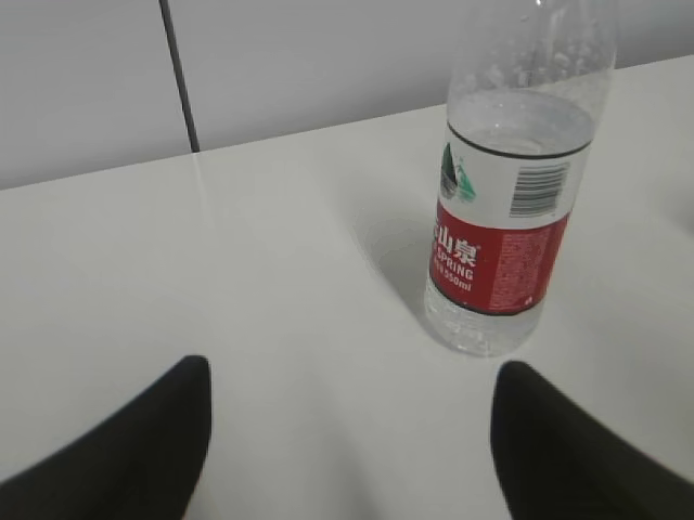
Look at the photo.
Question: With respect to the gripper, is the bottle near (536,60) located on the left or on the right?
1) left
2) right
Answer: 2

Question: I'd like to know the vertical offset, gripper frame, from my fingers' line to the bottle.
1) down by 0.067 meters
2) up by 0.067 meters
Answer: 2

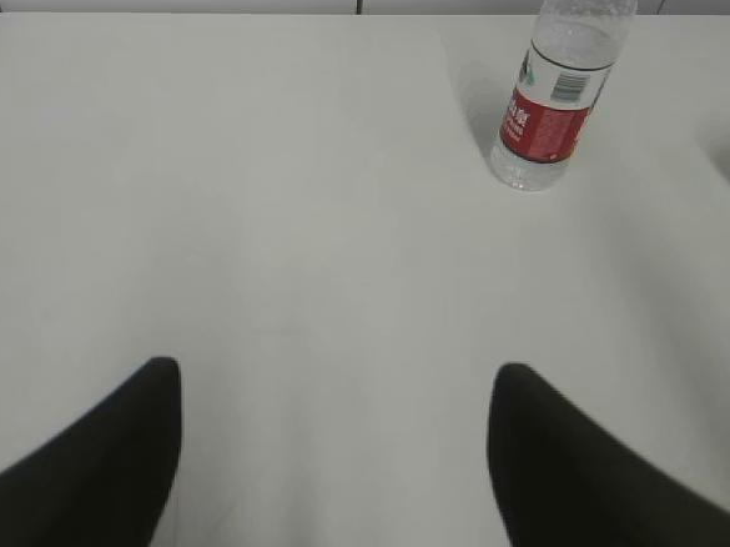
Question: With respect to the gripper, is the bottle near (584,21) located on the left or on the right?
1) left
2) right
Answer: 2

Question: I'd like to know the vertical offset, gripper frame, from my fingers' line to the bottle.
1) down by 0.055 meters
2) up by 0.055 meters
Answer: 2

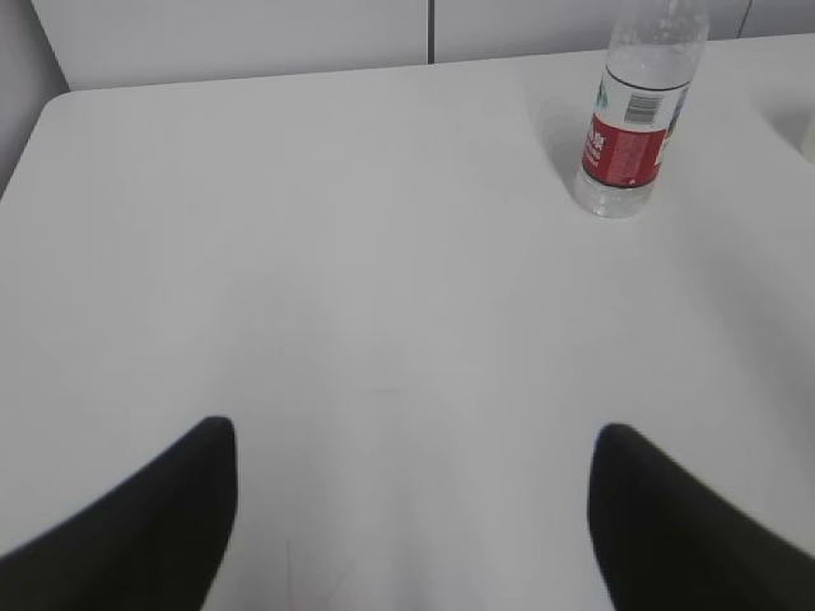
Question: With respect to the gripper, is the bottle near (660,35) located on the left or on the right?
1) right
2) left
Answer: 1

Question: I'd like to know the vertical offset, gripper frame, from my fingers' line to the bottle near (660,35).
1) up by 0.080 meters
2) down by 0.080 meters
Answer: 1

